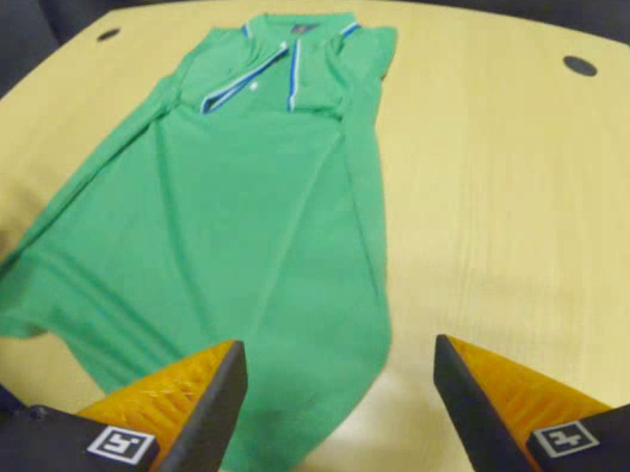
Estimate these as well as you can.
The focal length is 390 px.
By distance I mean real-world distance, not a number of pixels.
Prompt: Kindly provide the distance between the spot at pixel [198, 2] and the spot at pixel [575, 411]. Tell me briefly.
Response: About 881 mm apart.

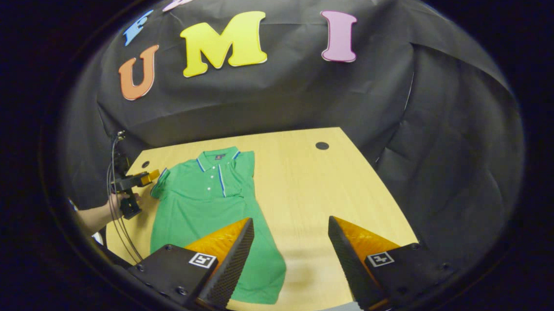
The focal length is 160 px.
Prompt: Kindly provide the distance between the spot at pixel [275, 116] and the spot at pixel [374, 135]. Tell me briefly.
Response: About 547 mm apart.

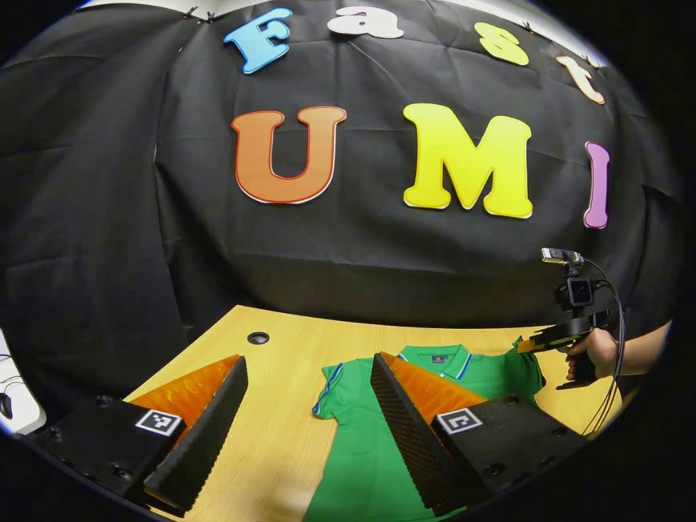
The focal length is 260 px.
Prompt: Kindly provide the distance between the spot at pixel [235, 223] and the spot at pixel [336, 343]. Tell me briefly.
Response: About 437 mm apart.

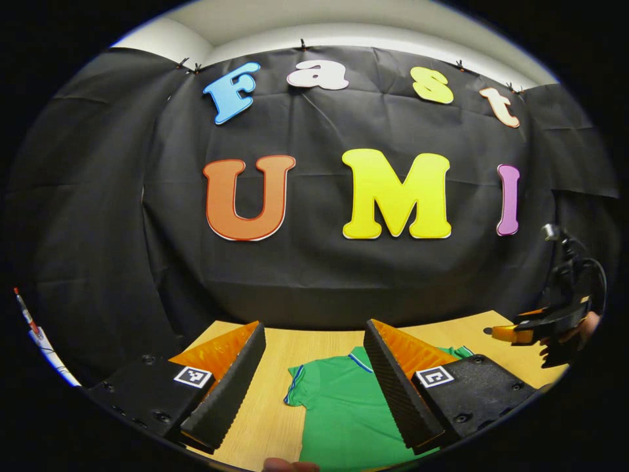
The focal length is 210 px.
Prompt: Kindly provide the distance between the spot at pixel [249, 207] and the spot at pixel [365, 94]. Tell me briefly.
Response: About 607 mm apart.

